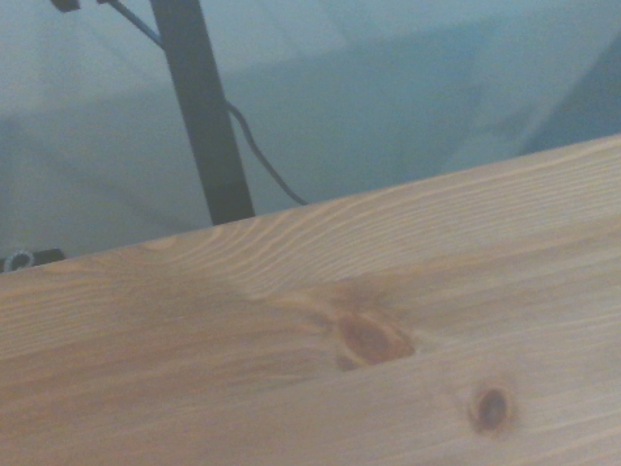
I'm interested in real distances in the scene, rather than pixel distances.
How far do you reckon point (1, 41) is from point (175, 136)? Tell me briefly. ~0.240 m
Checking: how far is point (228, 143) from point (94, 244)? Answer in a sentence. They're about 0.637 m apart.
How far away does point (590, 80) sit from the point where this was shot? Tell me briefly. Roughly 1.092 m.
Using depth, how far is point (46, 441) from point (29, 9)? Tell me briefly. Approximately 0.515 m.
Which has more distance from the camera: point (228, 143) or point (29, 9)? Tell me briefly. Point (29, 9), I'd say.
